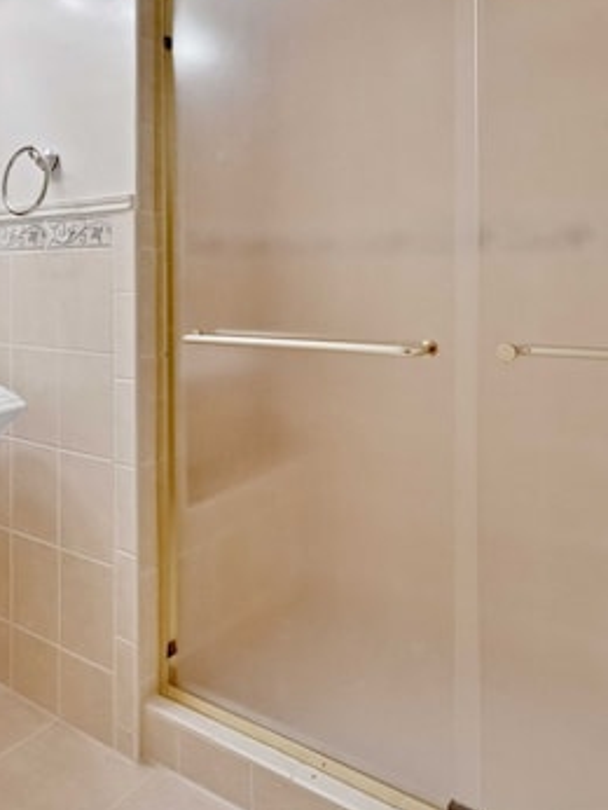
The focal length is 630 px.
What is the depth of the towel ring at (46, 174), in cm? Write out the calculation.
Opposite edges: (41, 148), (10, 215)
Physical span ~ 18.3 cm
Span in pixels = sqrt((41 - 10)**2 + (215 - 148)**2) = 74 px
Distance = focal length * physical span / span in pixels = 630 * 18.3 / 74 = 155.8 cm
